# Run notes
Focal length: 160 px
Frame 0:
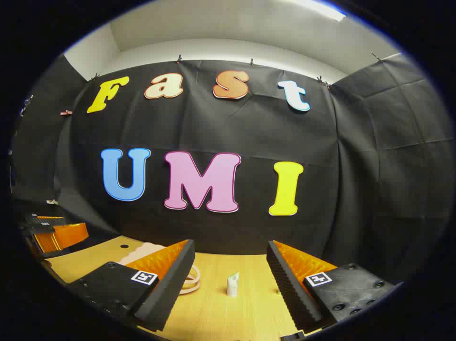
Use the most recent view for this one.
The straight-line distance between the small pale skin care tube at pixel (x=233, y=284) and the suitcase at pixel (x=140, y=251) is thirty-nine centimetres.
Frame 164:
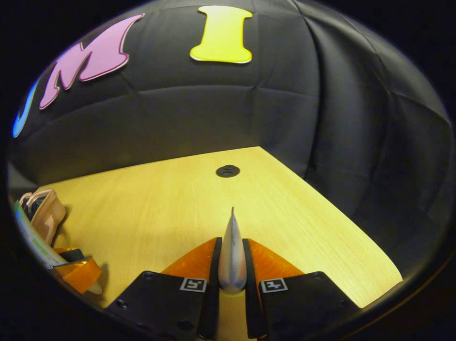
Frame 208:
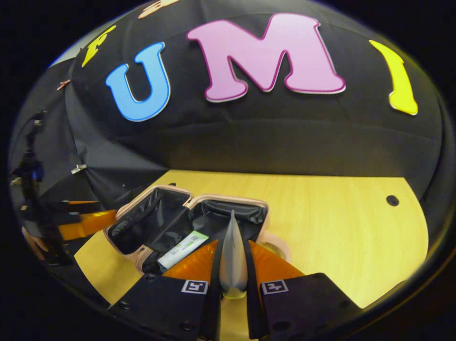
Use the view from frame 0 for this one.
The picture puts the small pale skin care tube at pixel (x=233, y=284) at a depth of thirty-five centimetres.
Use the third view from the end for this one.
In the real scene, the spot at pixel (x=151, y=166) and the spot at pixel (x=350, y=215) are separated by one hundred eleven centimetres, point to point.
